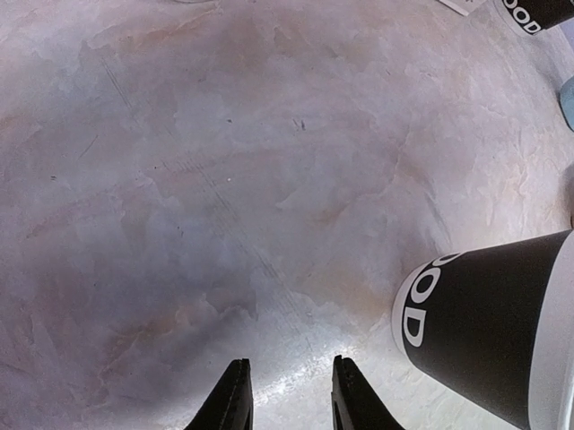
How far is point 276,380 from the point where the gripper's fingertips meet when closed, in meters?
0.050

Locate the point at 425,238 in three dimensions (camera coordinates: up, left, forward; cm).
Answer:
(-1.3, -7.8, 16.9)

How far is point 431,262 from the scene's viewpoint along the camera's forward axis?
15.0cm

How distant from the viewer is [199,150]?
0.141 meters

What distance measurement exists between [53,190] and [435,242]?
203mm

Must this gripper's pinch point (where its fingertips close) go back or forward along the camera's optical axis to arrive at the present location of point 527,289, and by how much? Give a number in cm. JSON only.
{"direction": "back", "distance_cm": 1.9}

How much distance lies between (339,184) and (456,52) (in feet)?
0.536

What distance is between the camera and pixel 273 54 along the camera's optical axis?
0.158 m

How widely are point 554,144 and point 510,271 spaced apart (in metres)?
0.259

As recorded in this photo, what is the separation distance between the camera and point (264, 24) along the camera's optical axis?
0.523ft

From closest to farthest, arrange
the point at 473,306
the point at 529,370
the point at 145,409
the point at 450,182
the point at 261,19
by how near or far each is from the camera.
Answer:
the point at 529,370
the point at 473,306
the point at 145,409
the point at 261,19
the point at 450,182

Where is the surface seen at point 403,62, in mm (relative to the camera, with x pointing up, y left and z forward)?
(102, -76, 184)

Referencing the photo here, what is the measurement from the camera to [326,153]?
0.158m

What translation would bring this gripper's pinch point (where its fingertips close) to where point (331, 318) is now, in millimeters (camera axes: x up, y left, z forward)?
(1, -20, 53)

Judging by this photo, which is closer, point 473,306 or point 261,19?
point 473,306

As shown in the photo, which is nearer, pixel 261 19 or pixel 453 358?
pixel 453 358

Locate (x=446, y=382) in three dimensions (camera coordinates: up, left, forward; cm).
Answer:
(-7.2, -6.8, 11.2)

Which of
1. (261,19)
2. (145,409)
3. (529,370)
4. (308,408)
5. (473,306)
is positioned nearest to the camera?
(529,370)

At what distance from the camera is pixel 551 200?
8.59 inches

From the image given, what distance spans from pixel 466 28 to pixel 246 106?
0.222 meters

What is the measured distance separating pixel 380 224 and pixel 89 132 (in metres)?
0.154

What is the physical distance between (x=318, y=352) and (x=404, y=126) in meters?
0.135

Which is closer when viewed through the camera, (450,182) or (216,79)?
(216,79)

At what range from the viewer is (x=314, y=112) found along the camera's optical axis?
0.524ft

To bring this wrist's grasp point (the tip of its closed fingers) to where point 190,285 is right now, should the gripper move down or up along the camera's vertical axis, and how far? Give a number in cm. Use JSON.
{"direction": "up", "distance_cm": 2.0}

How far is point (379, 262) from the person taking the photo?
0.158 metres

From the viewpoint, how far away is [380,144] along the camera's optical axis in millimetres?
168
